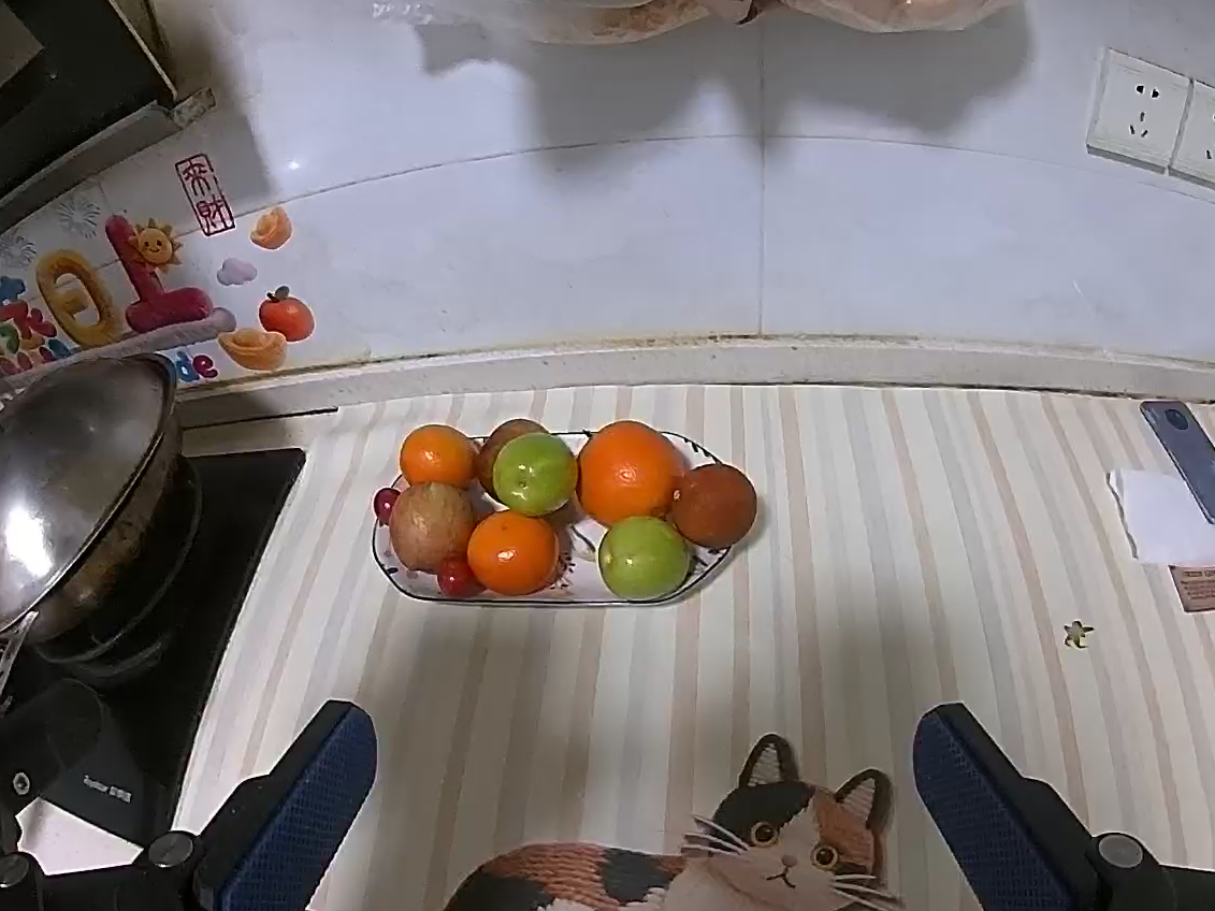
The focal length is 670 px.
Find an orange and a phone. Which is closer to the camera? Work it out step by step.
Orange: at (632, 471), depth ~ 43.6 cm
Phone: at (1186, 442), depth ~ 49.3 cm
Compare the depths: 43.6 < 49.3
Closer: orange
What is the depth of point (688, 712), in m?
0.407
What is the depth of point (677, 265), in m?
0.512
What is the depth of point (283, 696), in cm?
43.4
